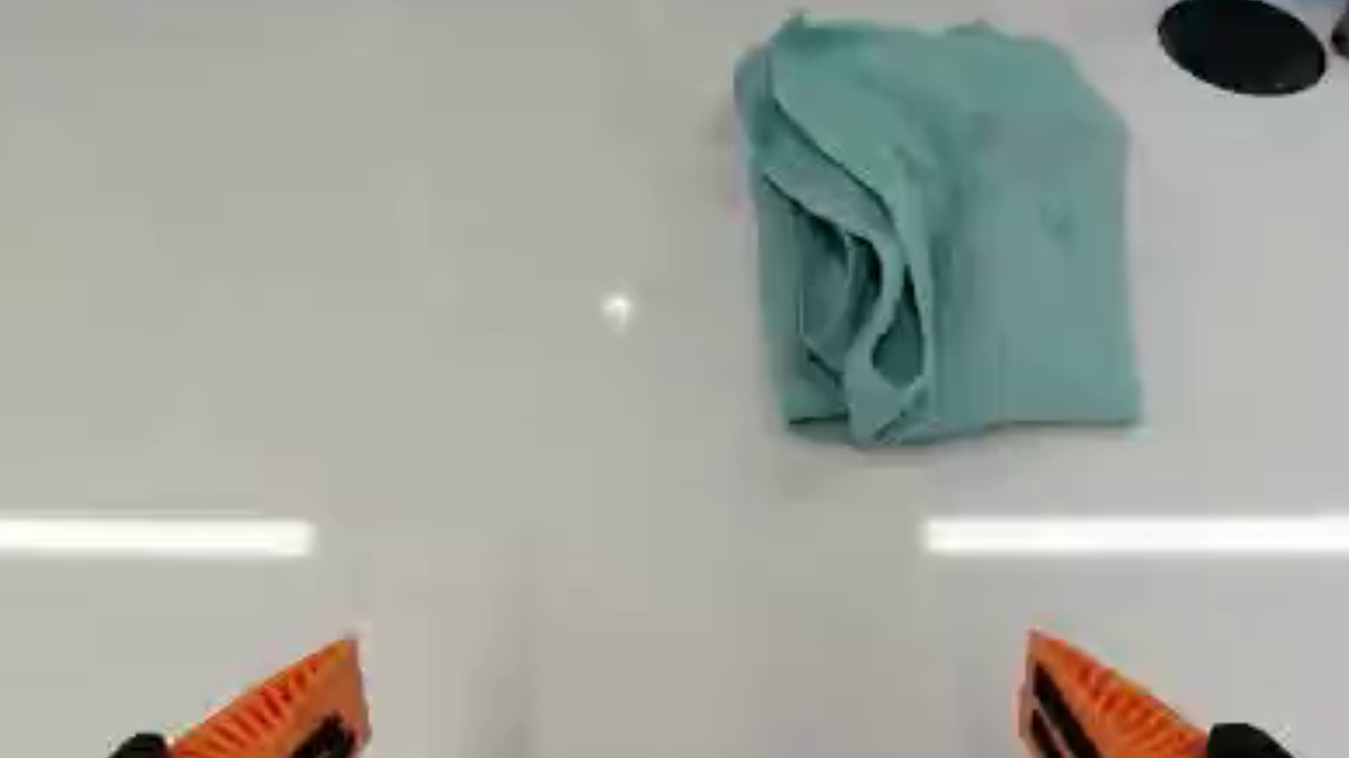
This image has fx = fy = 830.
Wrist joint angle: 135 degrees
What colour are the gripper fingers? orange and black
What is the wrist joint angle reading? 135 degrees
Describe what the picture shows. A folded teal cloth lies on a shiny pale surface, with two orange gripper fingers at the bottom and a dark round object in the top right corner.
I'm curious how wide the green towel at (936, 238) is. Answer in inches. I'd say 6.4 inches.
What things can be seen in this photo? folded cloth, gripper fingers, shiny surface, dark round object
Give me the depth of the green towel at (936, 238). Answer in inches. Estimated at 14.2 inches.
